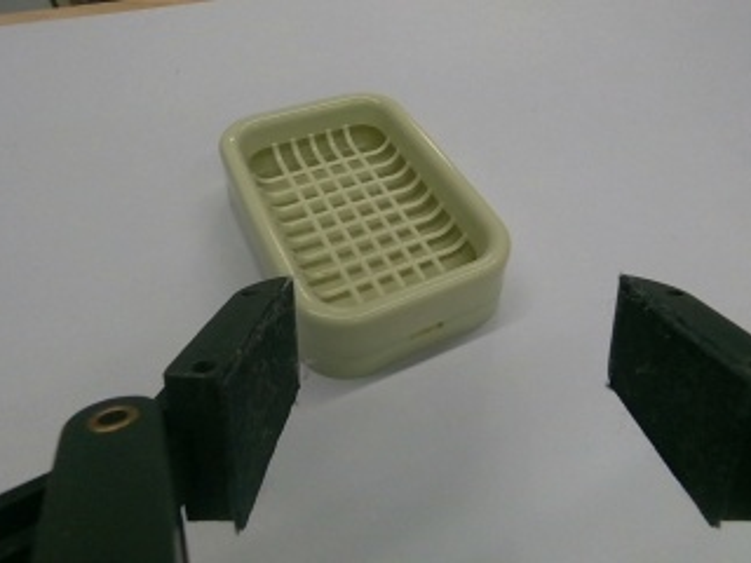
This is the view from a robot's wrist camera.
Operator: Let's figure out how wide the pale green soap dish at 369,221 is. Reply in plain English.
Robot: 8.6cm, roughly.
